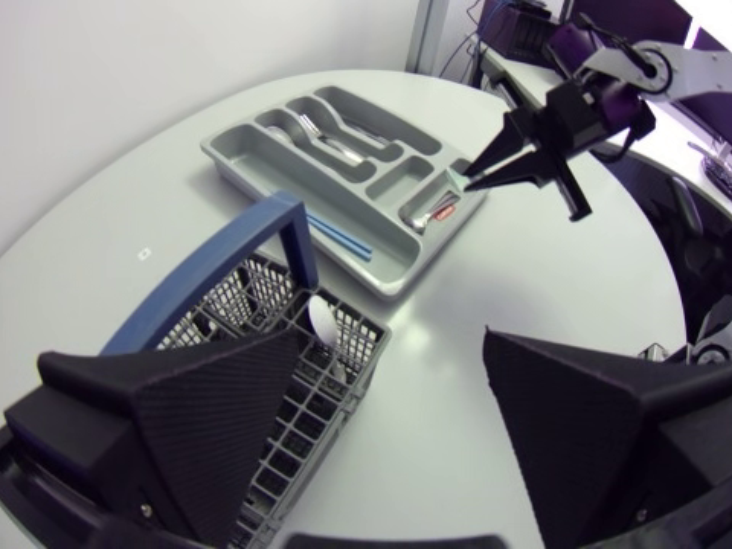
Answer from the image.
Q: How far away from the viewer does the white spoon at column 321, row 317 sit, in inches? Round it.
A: 8
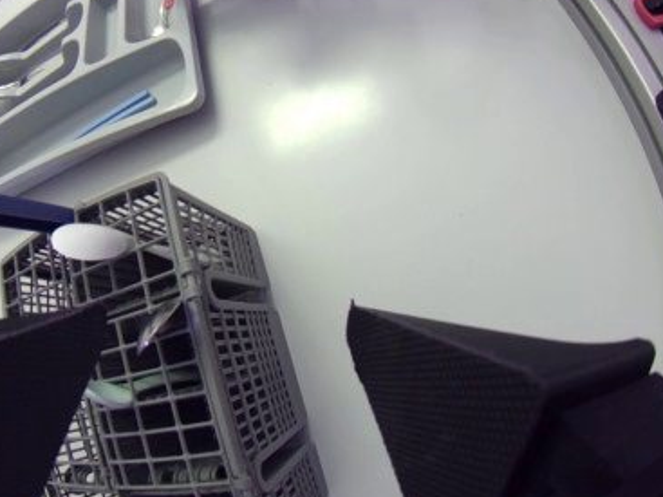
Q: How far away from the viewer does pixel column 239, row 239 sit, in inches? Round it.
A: 11
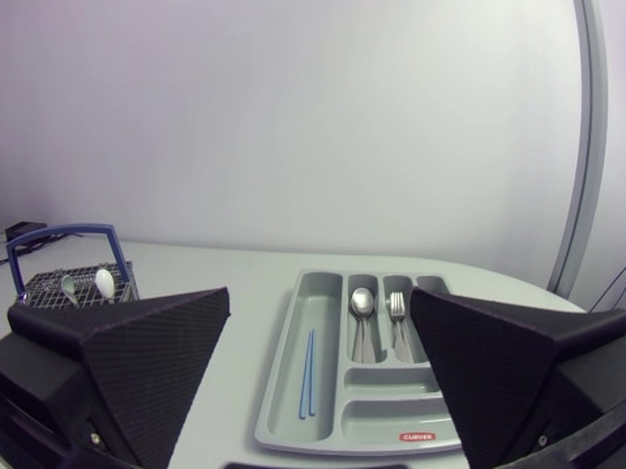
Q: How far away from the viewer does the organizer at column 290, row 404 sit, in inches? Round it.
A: 13
